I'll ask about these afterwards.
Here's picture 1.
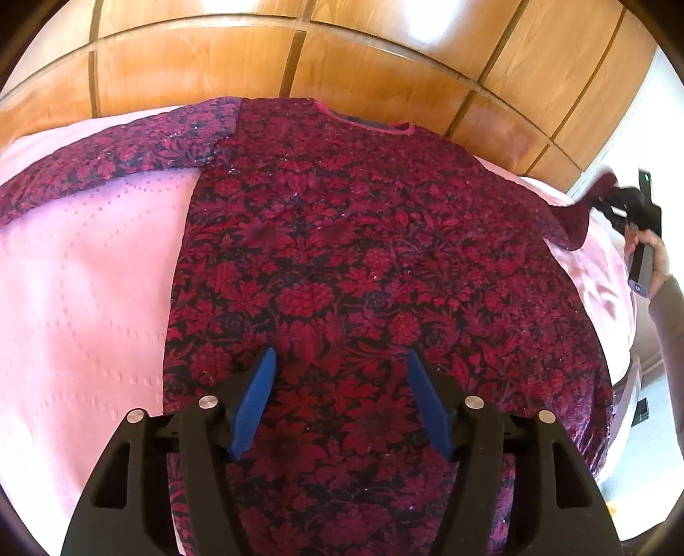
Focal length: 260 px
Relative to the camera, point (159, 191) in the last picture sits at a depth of 15.9 cm.
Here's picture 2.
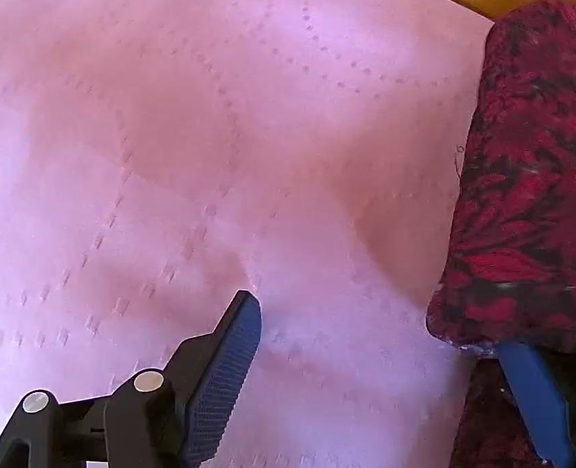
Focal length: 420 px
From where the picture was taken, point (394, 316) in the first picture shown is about 13.7 cm away.
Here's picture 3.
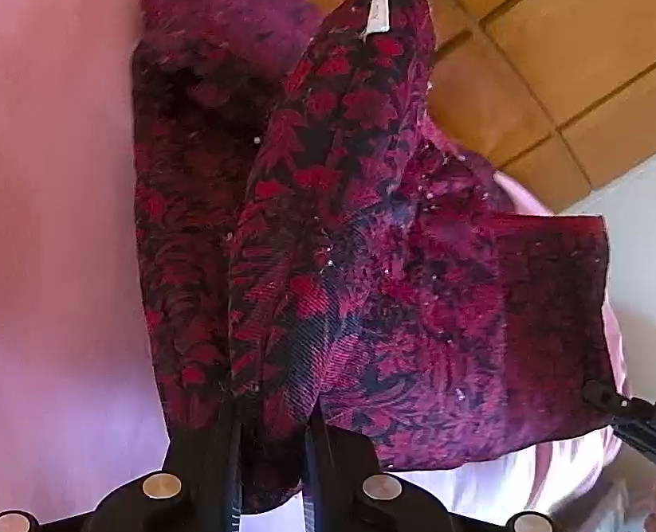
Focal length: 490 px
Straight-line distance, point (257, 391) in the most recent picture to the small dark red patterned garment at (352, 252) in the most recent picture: 3.5 cm.
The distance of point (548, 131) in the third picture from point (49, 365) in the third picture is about 91.6 cm.
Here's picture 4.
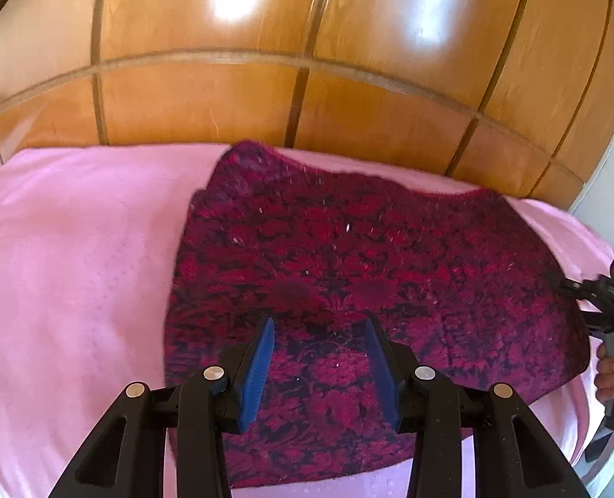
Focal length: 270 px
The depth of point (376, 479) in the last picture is 12.1 cm.
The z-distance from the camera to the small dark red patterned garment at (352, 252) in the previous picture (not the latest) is 10.6 cm.
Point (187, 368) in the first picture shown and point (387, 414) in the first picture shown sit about 8.9 cm from each other.
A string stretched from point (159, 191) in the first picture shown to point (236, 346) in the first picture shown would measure 14.6 cm.
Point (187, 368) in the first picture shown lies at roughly 9.4 cm from the camera.
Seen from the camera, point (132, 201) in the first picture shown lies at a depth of 14.7 cm.
